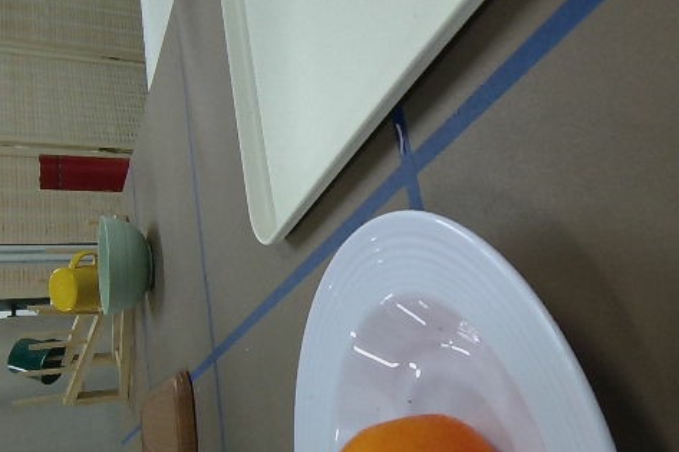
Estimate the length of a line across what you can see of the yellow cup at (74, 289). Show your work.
Actual size ≈ 8.9 cm
Opposite edges: (74, 254), (74, 312)
Size in the image = 312 - 254 = 58 px
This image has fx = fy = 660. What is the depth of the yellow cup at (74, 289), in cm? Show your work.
Distance from the camera = focal length × actual size / size in the image = 660 × 8.9 / 58 = 101.3 cm
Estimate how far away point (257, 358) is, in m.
0.51
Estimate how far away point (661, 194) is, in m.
0.18
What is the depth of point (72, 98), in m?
1.98
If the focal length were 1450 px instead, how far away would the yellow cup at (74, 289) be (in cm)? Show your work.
Distance from the camera = focal length × actual size / size in the image = 1450 × 8.9 / 58 = 222.5 cm
